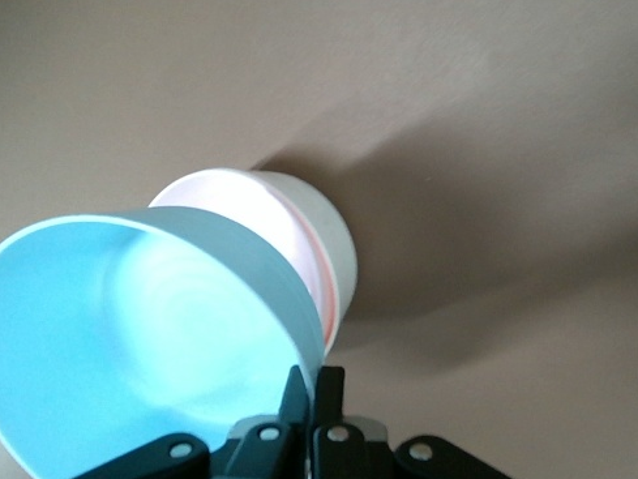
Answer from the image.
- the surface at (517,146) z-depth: 0.225 m.
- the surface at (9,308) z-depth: 0.175 m.
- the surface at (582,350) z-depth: 0.239 m.
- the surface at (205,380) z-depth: 0.206 m.
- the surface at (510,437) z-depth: 0.273 m.
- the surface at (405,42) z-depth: 0.237 m.
